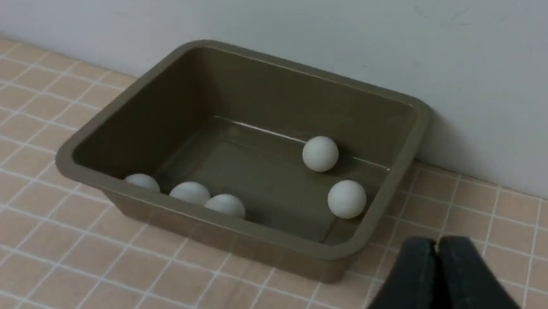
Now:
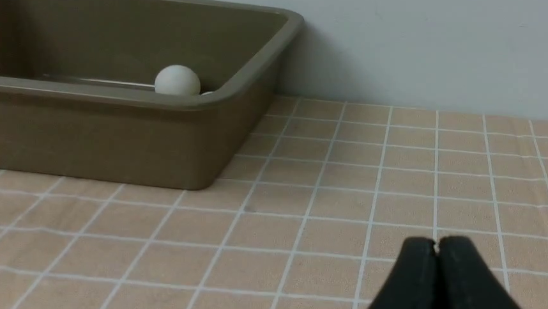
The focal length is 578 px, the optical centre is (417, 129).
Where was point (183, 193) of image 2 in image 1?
[319, 285]
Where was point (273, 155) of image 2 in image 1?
[390, 245]
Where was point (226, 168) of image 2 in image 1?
[352, 258]
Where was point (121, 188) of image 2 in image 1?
[272, 272]
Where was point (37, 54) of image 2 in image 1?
[208, 103]
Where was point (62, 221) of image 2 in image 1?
[230, 304]
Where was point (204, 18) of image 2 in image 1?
[344, 101]
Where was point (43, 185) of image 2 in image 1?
[216, 260]
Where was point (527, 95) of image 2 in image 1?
out of view
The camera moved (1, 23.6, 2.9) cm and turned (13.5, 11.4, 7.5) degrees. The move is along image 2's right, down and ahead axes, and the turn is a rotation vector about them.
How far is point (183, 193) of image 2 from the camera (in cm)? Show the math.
Match in image 1: (319, 285)
Lens distortion: small
Corrected for the turn = (319, 285) rotated by (-13.5, -11.4, -7.5) degrees = (212, 481)
Shift in y = 481 - 193 = 288 px
Pixels from centre = 481 - 129 = 352 px
Depth = (focal length × move down - pixels from centre × move ahead) / shift = (578 × 23.6 - 352 × 2.9) / 288 = (13640.8 - 1020.8) / 288 = 12620 / 288 = 43.8 cm
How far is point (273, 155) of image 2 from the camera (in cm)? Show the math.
Match in image 1: (390, 245)
Lens distortion: small
Corrected for the turn = (390, 245) rotated by (-13.5, -11.4, -7.5) degrees = (292, 413)
Shift in y = 413 - 155 = 258 px
Pixels from centre = 413 - 129 = 284 px
Depth = (focal length × move down - pixels from centre × move ahead) / shift = (578 × 23.6 - 284 × 2.9) / 258 = (13640.8 - 823.6) / 258 = 12817.2 / 258 = 49.7 cm
